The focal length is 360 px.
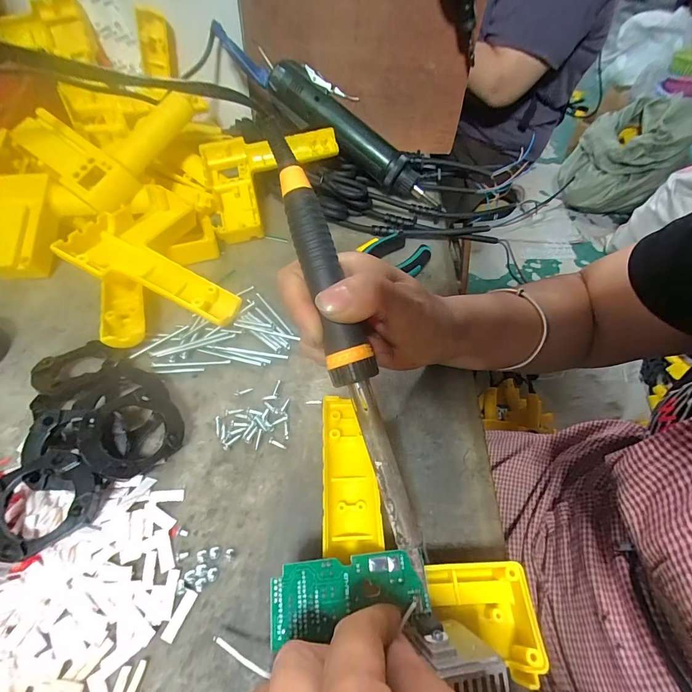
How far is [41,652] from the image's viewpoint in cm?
18.1

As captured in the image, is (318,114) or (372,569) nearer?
(372,569)

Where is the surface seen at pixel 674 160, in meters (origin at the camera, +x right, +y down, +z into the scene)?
(1.516, -0.857, 1.653)

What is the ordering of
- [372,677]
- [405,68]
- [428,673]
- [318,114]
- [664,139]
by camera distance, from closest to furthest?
[372,677]
[428,673]
[318,114]
[405,68]
[664,139]

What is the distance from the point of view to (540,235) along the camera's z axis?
1.776 metres

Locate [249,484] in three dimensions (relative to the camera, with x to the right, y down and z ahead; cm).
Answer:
(-6.4, 9.2, 23.7)

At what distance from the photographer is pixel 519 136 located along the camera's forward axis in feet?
2.977

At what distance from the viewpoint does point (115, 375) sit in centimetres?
26.5

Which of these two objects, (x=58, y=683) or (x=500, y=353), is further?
(x=500, y=353)

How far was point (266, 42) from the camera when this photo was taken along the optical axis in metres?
0.437

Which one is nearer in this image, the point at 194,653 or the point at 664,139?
the point at 194,653

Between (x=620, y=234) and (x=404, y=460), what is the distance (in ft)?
5.828

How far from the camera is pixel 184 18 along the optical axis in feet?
1.404

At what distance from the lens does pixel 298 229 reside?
17.8 cm

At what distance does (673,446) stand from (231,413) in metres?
0.285

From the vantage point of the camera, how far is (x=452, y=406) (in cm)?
27.5

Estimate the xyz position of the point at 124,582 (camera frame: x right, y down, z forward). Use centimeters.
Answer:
(-12.4, 13.2, 20.0)

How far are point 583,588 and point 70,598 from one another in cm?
36.9

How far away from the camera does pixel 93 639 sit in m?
0.185

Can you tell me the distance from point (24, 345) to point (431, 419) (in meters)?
0.342

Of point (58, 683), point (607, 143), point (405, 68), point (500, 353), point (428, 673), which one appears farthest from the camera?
point (607, 143)

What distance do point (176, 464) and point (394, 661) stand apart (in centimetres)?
17.5

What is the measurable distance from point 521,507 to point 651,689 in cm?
16.3
